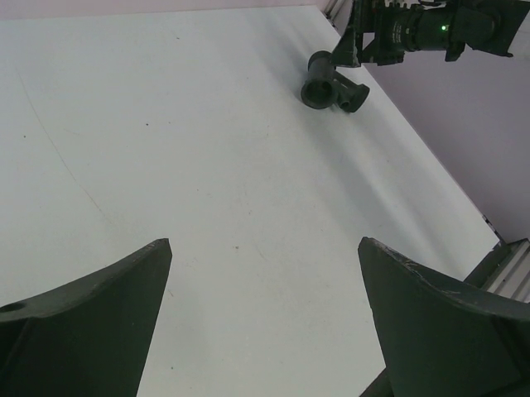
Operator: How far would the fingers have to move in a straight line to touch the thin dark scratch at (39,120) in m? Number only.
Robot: 0.417
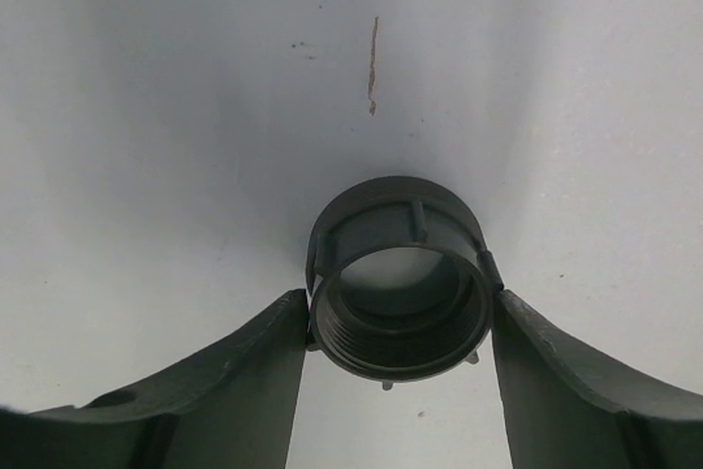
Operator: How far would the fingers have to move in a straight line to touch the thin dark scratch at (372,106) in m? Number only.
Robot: 0.053
